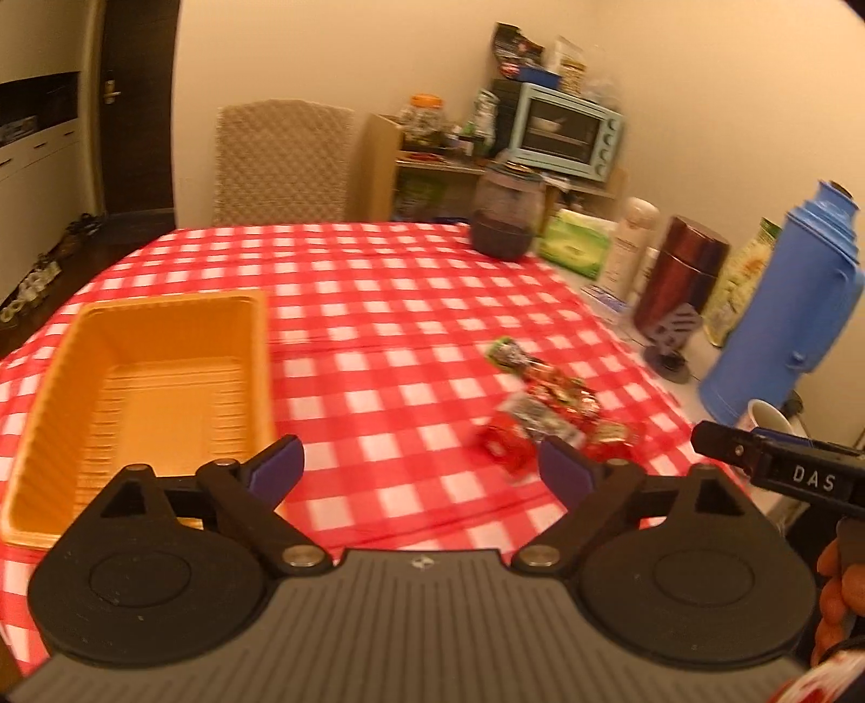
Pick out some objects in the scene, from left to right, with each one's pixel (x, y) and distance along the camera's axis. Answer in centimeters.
orange plastic tray: [174, 385]; 34.7 cm
woven chair: [278, 161]; 112.0 cm
clear plastic jar: [423, 121]; 121.0 cm
wrapped candy: [505, 353]; 45.4 cm
clear plastic jar: [508, 206]; 65.9 cm
wrapped candy: [512, 436]; 34.3 cm
wrapped candy: [537, 371]; 43.0 cm
toaster oven: [552, 130]; 125.7 cm
green tissue pack: [579, 243]; 72.7 cm
wrapped candy: [609, 439]; 34.3 cm
white spray bottle: [630, 239]; 59.6 cm
green food bag: [738, 282]; 60.1 cm

